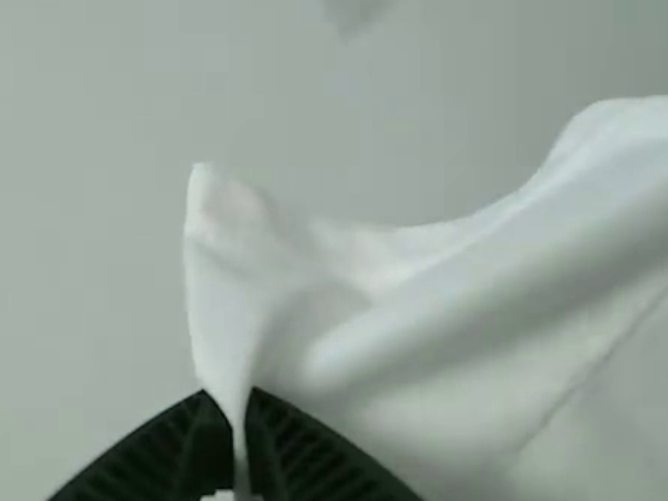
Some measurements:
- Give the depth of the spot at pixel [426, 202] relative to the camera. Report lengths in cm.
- 66.4cm
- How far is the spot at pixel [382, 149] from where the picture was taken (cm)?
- 64.8cm
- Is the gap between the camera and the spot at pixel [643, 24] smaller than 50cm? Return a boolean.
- false
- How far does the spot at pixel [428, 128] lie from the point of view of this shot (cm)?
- 65.5cm
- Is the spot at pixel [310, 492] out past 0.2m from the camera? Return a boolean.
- false
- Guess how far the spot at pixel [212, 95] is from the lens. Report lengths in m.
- 0.597m
